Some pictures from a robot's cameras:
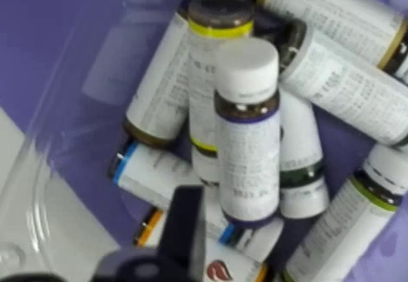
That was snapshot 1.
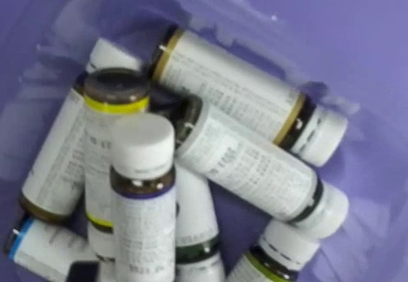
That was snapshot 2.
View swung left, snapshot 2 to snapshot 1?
yes
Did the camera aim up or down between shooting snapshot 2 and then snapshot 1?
down
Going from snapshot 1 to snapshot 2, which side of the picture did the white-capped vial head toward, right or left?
left
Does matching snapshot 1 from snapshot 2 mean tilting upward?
no
